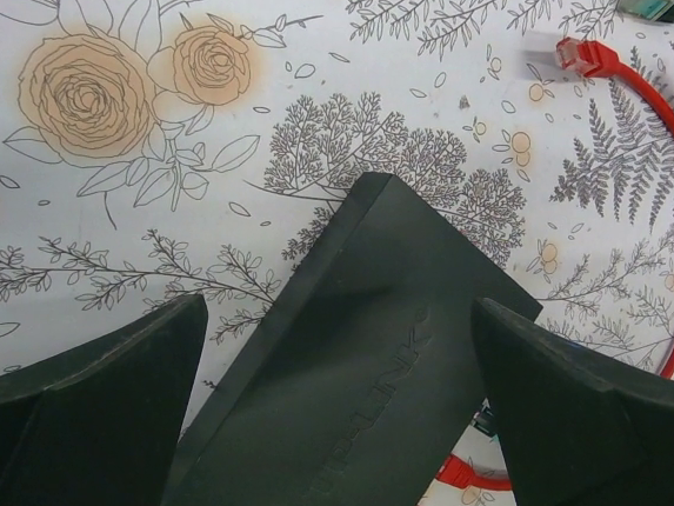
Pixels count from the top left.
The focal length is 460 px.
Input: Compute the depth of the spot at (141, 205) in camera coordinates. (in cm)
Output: 15.9
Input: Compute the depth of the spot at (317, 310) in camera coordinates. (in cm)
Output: 16.3
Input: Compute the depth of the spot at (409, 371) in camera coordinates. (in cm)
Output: 18.4
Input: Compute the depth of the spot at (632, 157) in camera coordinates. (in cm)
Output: 24.5
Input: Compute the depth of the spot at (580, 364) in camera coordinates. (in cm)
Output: 9.0
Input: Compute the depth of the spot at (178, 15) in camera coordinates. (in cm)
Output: 15.3
